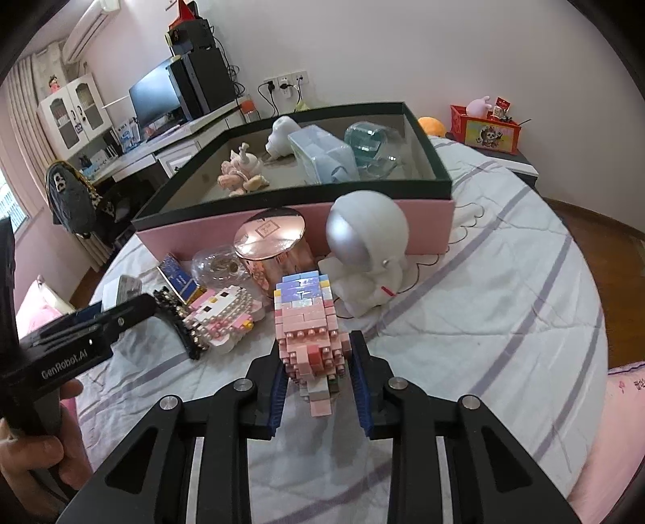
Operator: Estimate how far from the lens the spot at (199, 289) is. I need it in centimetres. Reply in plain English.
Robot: The estimated depth of the spot at (199, 289) from the camera is 17.4 centimetres.
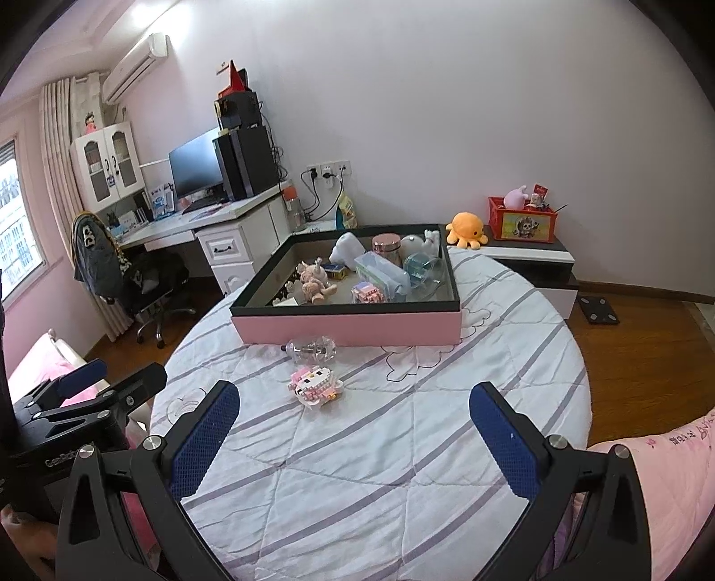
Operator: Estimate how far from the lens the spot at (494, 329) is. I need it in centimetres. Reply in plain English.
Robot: The estimated depth of the spot at (494, 329) from the camera is 29.6 centimetres.
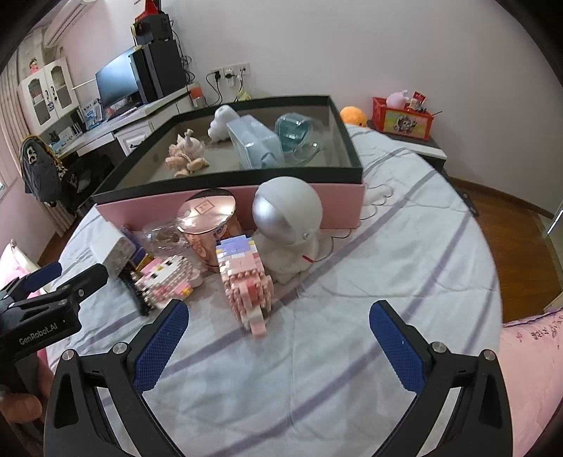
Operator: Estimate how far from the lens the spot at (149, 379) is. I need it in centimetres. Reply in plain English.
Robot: The estimated depth of the spot at (149, 379) from the camera is 6.0 centimetres.
